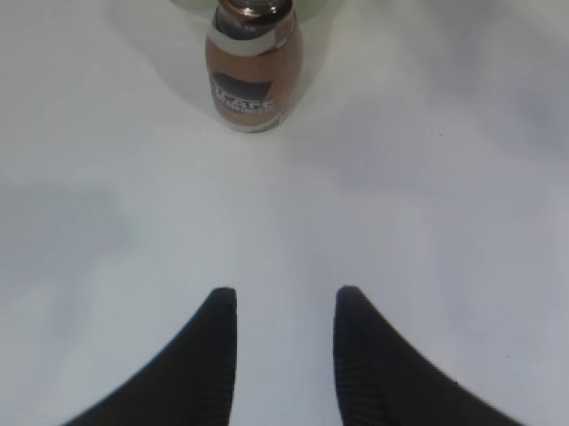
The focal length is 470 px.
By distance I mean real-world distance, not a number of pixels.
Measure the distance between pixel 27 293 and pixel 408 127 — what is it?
11.52 inches

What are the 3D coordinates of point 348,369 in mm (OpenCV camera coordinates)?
(14, 33, 102)

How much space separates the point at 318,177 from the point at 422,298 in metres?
0.112

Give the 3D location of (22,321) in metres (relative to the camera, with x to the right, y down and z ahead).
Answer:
(-0.174, 0.072, 0.314)

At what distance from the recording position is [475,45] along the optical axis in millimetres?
366

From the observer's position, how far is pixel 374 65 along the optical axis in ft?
1.174

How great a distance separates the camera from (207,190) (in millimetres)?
335

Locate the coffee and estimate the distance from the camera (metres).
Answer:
[251,71], 0.249 metres

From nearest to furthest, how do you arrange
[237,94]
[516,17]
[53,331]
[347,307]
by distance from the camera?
[347,307], [237,94], [53,331], [516,17]

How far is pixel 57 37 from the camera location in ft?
1.123

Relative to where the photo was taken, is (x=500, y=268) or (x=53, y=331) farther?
(x=500, y=268)

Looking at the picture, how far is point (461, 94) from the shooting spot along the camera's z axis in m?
0.359

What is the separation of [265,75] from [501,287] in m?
0.225

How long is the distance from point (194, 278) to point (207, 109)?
0.123 m

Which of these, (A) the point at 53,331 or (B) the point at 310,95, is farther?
(B) the point at 310,95

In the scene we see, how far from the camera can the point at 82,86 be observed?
0.339 meters

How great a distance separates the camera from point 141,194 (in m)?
0.331

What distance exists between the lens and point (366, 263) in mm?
336
